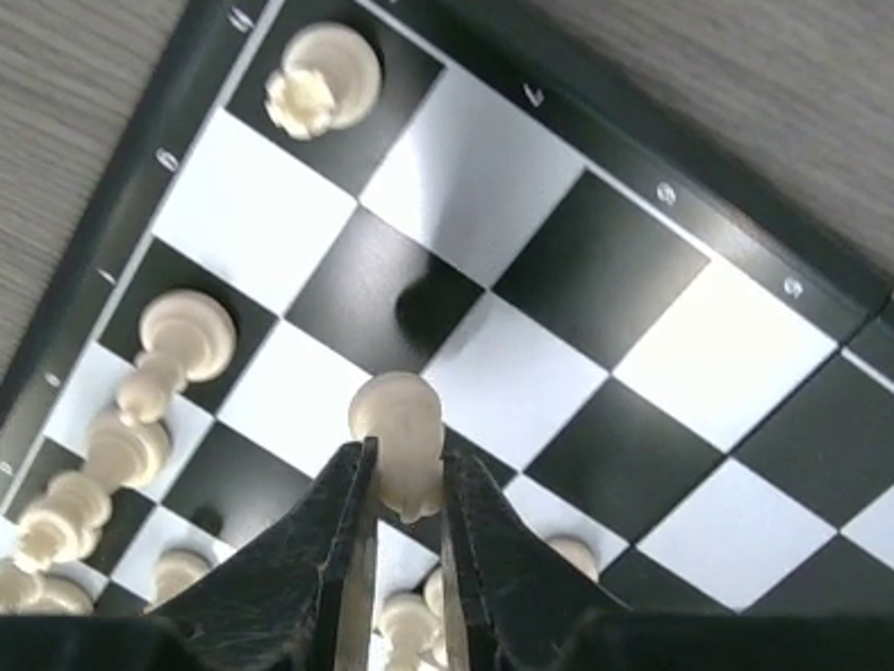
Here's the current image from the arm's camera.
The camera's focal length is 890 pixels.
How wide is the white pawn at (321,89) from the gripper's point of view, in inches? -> ~0.7 in
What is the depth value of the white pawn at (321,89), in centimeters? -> ~14.0 cm
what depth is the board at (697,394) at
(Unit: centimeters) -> ~18.6 cm
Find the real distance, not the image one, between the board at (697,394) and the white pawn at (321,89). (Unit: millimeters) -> ~100 mm
